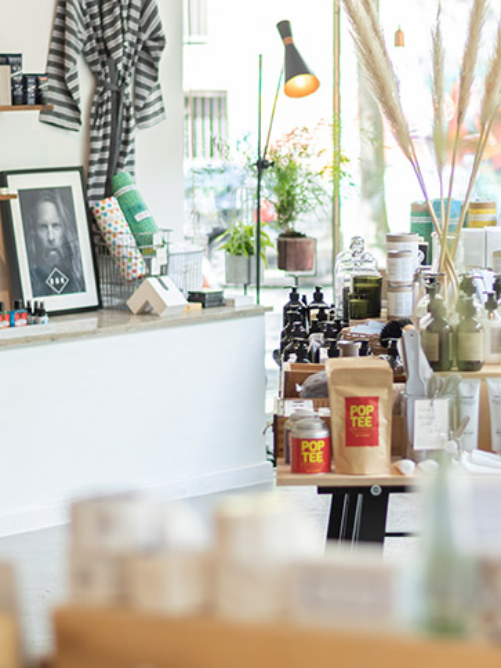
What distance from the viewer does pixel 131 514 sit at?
1.96 m

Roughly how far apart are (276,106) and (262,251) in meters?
0.78

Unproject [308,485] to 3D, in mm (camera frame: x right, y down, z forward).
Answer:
(157, 408, 4859)

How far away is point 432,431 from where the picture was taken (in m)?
5.00

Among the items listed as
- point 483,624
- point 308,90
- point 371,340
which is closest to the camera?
point 483,624

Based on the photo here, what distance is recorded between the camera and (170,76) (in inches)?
331

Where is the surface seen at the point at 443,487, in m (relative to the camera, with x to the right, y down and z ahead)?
(0.19, 0.15, 1.80)

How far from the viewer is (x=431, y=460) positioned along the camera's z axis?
16.5ft

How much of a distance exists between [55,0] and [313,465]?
3.48m

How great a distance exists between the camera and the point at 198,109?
9584 millimetres

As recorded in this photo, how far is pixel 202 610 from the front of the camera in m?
1.93

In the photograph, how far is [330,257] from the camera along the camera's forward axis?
9.69m

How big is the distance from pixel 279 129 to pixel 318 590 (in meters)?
7.88

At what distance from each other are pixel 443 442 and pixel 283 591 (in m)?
3.16

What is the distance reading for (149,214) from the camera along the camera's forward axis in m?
8.20

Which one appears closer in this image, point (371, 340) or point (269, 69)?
point (371, 340)

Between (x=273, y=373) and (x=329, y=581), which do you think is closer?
(x=329, y=581)

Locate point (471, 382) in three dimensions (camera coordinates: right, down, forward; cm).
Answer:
(63, 14, 510)

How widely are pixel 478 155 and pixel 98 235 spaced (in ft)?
8.86

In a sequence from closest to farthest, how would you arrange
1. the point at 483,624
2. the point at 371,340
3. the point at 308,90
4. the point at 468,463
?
the point at 483,624 < the point at 468,463 < the point at 371,340 < the point at 308,90

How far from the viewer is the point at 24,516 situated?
724 cm

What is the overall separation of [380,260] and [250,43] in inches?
53.7
